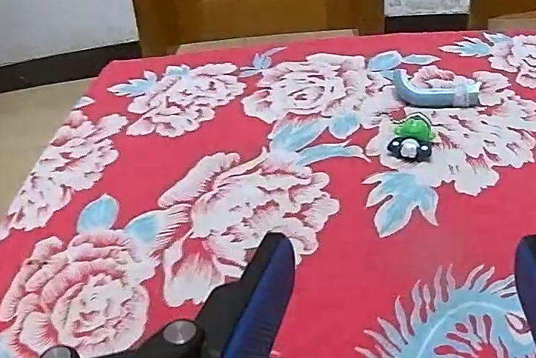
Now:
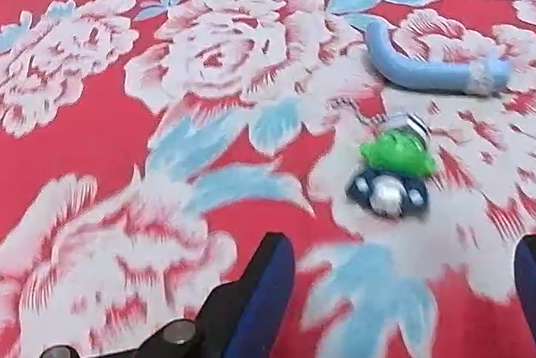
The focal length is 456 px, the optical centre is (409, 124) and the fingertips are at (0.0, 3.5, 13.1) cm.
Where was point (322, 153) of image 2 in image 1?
[372, 136]
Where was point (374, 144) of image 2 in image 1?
[400, 127]
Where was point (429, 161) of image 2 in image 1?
[432, 135]
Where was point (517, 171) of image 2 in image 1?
[484, 141]
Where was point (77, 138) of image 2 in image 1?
[218, 136]
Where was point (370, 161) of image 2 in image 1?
[398, 134]
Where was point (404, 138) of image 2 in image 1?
[417, 121]
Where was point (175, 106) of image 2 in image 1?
[281, 119]
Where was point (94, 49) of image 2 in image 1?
[215, 92]
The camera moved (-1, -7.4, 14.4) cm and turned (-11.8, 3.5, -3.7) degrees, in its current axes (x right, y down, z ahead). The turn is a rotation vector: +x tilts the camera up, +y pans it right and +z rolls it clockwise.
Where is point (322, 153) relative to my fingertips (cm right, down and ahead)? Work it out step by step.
Match in image 1: (372, 136)
Lens distortion: small
Without the rotation = (372, 136) rotated by (11.8, -3.5, 3.7) degrees = (345, 38)
Disparity in y = 38 - 153 = -115 px
Pixels from centre = 38 - 124 = -86 px
Depth = (focal length * move down - pixels from centre * move ahead) / disparity = (456 * (-7.4) - (-86) * 14.4) / (-115) = (-3374.4 - (-1238.4)) / (-115) = -2136 / (-115) = 18.6 cm
Right of the camera = (x - centre x) * depth / focal length = (322 - 409) * 18.6 / 456 = -3.5 cm
Down from the camera = (y - centre y) * depth / focal length = (153 - 124) * 18.6 / 456 = 1.2 cm
Offset = (right, down, depth) - fingertips = (-3.5, 1.2, 18.6) - (0.0, 3.5, 13.1) = (-3.5, -2.3, 5.5) cm
Between the fingers? no
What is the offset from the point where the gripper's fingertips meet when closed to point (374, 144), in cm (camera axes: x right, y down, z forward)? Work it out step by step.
Match in image 1: (400, 127)
Lens distortion: small
Without the rotation = (400, 127) rotated by (11.8, -3.5, 3.7) degrees = (374, 30)
Disparity in y = 30 - 144 = -114 px
Pixels from centre = 30 - 124 = -94 px
Depth = (focal length * move down - pixels from centre * move ahead) / disparity = (456 * (-7.4) - (-94) * 14.4) / (-114) = (-3374.4 - (-1353.6)) / (-114) = -2020.8 / (-114) = 17.7 cm
Right of the camera = (x - centre x) * depth / focal length = (374 - 409) * 17.7 / 456 = -1.4 cm
Down from the camera = (y - centre y) * depth / focal length = (144 - 124) * 17.7 / 456 = 0.8 cm
Offset = (right, down, depth) - fingertips = (-1.4, 0.8, 17.7) - (0.0, 3.5, 13.1) = (-1.4, -2.7, 4.6) cm
Between the fingers? no
